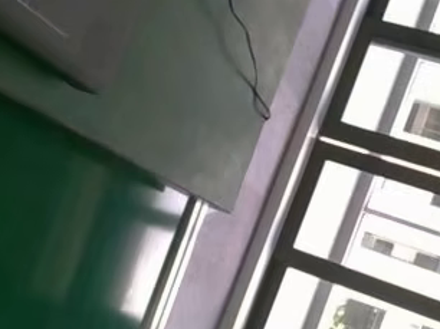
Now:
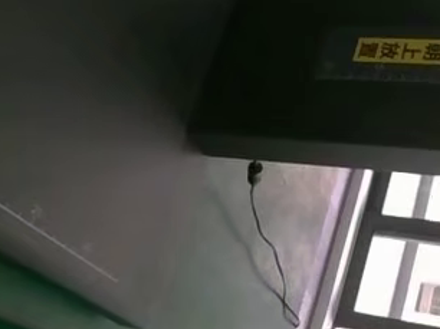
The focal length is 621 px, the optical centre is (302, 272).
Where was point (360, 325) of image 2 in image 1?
[346, 137]
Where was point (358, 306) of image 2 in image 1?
[346, 117]
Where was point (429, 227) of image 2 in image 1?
[431, 40]
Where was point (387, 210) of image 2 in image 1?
[389, 17]
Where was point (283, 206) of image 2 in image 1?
out of view
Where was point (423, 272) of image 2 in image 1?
[419, 89]
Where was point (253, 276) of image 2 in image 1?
[224, 59]
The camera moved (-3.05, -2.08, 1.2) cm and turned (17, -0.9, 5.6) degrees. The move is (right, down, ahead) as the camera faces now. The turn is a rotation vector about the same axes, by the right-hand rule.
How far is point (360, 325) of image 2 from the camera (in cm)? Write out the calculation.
Match in image 1: (346, 137)
Lens distortion: small
Without the rotation = (346, 137) rotated by (-17, 0.9, -5.6) degrees = (351, 319)
Parallax in x = 351 - 360 = -9 px, too small to triangulate
Depth ~ 295.8 cm
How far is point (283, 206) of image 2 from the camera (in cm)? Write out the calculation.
Match in image 1: out of view, so can't triangulate
Depth ~ 71.8 cm
